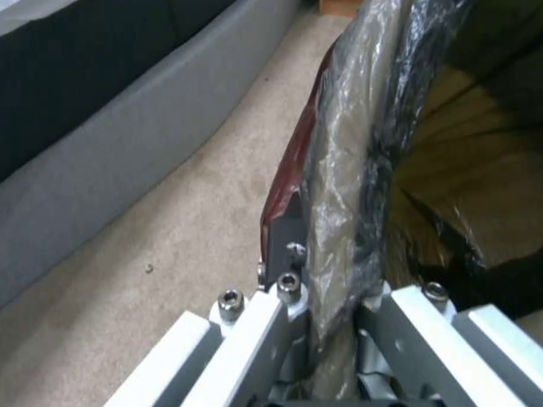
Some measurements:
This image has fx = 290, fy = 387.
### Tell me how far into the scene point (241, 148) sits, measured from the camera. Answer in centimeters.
70.1 cm

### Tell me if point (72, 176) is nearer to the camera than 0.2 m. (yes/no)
No

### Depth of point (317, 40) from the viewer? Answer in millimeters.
995 mm

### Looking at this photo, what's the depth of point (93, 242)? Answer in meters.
0.577 m

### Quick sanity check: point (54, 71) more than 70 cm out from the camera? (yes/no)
No

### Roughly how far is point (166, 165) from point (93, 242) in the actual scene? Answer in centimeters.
18.8 cm

